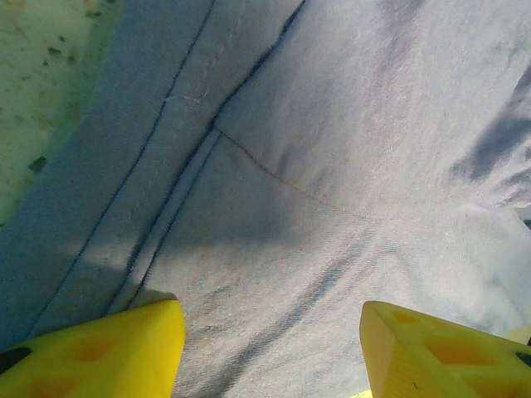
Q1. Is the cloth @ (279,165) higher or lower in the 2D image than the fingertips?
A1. Higher.

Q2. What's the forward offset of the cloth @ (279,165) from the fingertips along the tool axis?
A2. Approximately 25 millimeters.

